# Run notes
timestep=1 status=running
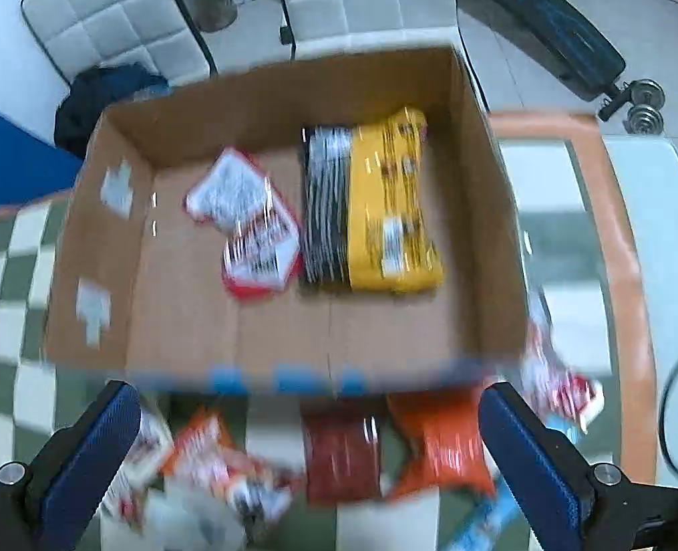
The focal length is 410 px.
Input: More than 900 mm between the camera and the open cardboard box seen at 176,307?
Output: No
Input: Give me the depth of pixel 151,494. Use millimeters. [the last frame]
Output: Roughly 306 mm
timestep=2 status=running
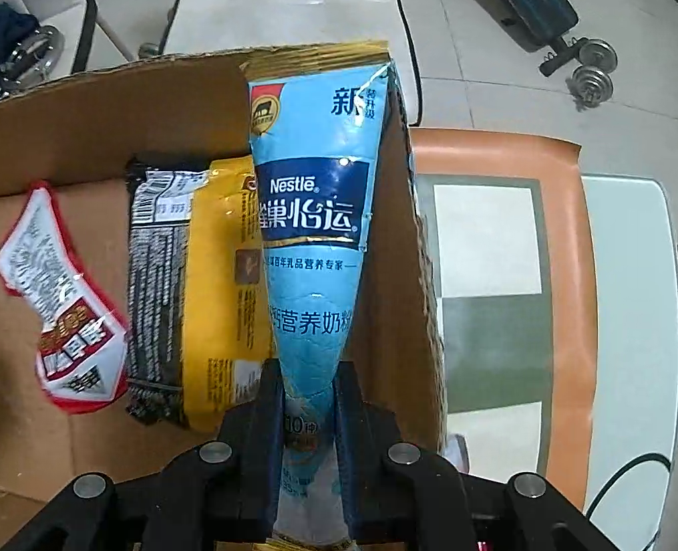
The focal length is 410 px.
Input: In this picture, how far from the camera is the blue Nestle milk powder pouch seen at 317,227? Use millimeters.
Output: Roughly 103 mm
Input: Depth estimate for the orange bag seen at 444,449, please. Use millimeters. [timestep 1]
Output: Roughly 261 mm
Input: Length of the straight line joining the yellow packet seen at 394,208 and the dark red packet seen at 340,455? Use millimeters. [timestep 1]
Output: Roughly 194 mm
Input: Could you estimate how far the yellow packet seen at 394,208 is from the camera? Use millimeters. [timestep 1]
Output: Roughly 301 mm
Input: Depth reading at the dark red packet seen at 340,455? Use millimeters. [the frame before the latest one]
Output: Roughly 301 mm
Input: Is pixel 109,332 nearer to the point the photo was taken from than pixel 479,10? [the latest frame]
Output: Yes
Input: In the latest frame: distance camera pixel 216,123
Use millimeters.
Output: Roughly 179 mm
